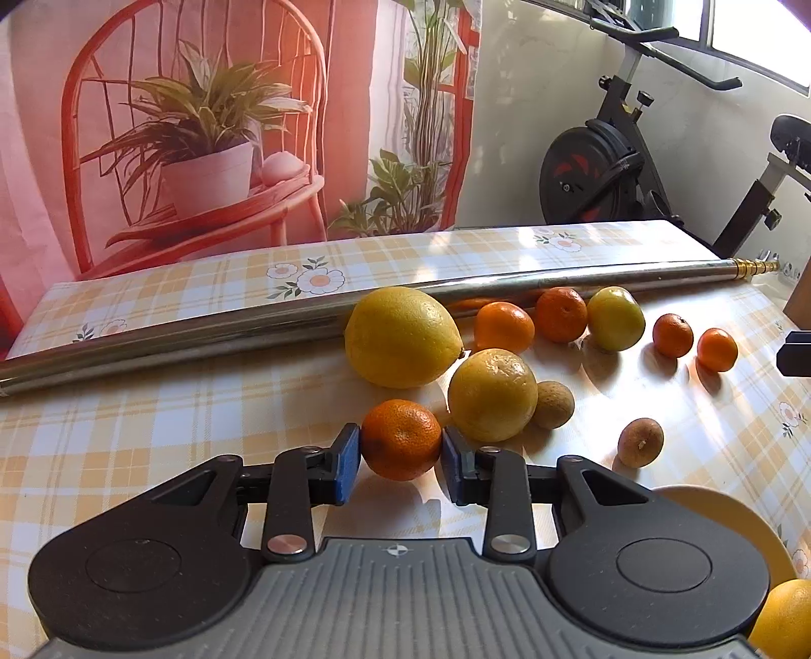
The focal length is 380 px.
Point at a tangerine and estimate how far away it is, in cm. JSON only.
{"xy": [402, 439], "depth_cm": 14.0}
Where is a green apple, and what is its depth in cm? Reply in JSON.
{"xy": [615, 318], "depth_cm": 23.0}
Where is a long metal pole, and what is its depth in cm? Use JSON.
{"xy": [254, 330], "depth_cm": 21.8}
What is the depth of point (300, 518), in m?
0.069
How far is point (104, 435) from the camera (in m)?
0.172
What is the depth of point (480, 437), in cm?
18.3
